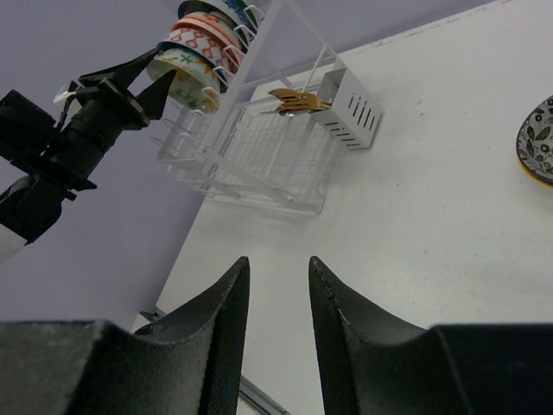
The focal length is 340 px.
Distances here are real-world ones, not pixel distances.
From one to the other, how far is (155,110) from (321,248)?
0.331m

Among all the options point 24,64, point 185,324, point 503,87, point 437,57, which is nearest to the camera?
point 185,324

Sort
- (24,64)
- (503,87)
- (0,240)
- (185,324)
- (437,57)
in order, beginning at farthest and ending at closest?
(24,64) → (437,57) → (503,87) → (0,240) → (185,324)

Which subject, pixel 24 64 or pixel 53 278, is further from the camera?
pixel 53 278

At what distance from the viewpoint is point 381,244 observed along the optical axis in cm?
49.0

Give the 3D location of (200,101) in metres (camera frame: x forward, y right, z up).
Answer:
(0.504, -0.122, 0.165)

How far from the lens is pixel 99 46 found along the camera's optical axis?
2.529 ft

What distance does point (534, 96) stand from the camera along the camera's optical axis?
16.72 inches

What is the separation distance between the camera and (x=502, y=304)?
1.165 ft

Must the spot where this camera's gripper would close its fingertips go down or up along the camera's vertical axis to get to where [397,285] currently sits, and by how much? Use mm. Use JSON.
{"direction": "down", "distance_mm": 77}

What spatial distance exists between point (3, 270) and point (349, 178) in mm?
724

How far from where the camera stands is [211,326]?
0.077 metres

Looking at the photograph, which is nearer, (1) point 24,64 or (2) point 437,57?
(2) point 437,57

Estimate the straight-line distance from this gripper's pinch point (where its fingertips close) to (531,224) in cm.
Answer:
35.0

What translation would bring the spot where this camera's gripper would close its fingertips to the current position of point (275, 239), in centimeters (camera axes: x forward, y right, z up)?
(50.7, -1.4, -3.2)

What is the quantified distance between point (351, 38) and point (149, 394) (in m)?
0.833

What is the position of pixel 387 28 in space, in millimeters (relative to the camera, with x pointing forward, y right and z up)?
(687, 213, 375)

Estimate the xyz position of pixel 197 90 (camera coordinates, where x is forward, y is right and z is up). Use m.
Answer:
(0.486, -0.123, 0.176)

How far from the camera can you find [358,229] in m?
0.528

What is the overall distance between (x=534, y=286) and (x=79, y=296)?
0.872 meters

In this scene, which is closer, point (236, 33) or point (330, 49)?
point (236, 33)

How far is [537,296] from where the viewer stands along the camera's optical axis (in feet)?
1.107

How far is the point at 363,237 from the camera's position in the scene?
516mm

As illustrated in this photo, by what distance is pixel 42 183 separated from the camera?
1.363 feet

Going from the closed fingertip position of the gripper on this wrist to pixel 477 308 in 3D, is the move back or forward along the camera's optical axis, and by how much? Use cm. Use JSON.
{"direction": "forward", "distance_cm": 22.1}

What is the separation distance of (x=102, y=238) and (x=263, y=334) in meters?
0.492

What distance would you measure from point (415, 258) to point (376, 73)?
0.391 m
